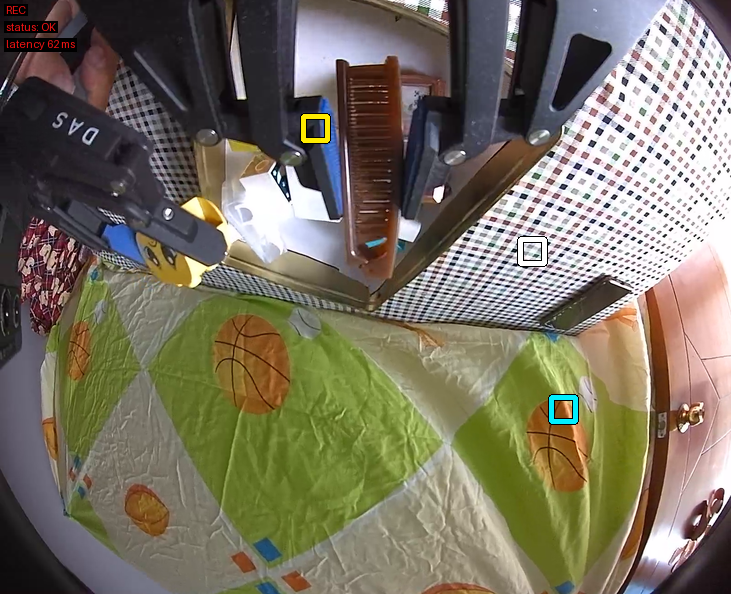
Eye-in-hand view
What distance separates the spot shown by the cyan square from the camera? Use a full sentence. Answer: Along the camera's viewing axis, the spot shown by the cyan square is 32.9 centimeters out.
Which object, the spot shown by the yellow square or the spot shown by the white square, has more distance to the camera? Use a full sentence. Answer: Depth comparison of the spot shown by the yellow square and the spot shown by the white square: the farther is the spot shown by the white square.
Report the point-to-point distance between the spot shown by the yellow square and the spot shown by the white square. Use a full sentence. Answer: In the real scene, the spot shown by the yellow square and the spot shown by the white square are separated by 26.5 centimeters, point to point.
